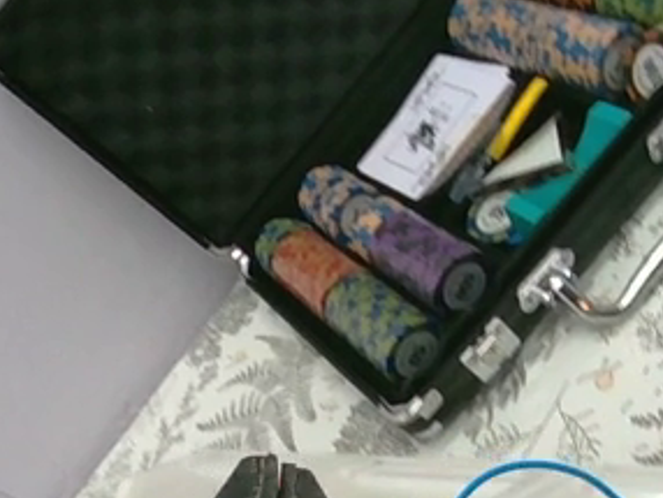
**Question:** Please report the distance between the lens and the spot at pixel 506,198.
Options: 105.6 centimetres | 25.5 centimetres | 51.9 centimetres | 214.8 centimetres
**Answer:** 51.9 centimetres

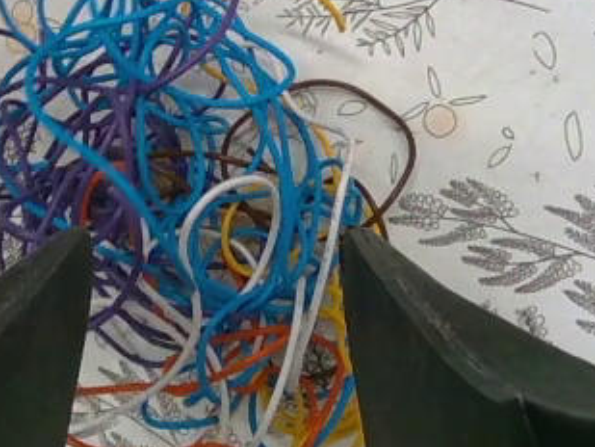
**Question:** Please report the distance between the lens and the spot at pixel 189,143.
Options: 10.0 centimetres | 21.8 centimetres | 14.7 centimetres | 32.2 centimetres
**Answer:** 21.8 centimetres

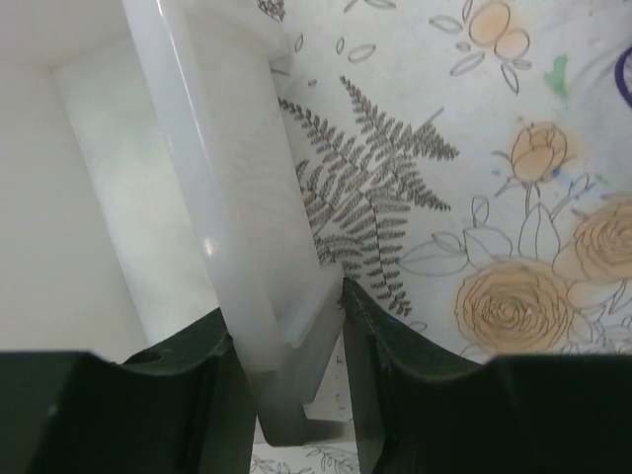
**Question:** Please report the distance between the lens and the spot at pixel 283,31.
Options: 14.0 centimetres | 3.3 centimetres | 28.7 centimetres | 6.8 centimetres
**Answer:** 14.0 centimetres

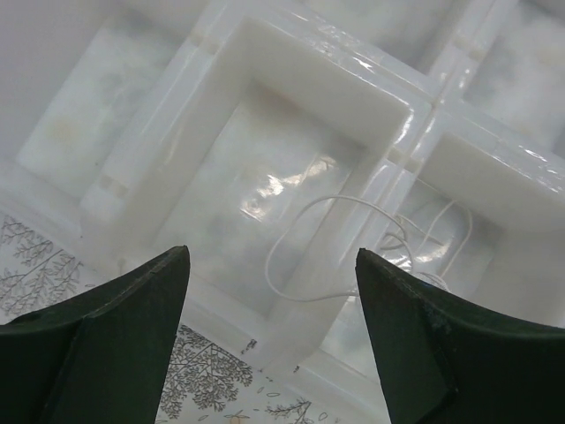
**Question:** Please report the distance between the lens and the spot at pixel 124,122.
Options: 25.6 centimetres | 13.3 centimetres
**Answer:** 25.6 centimetres

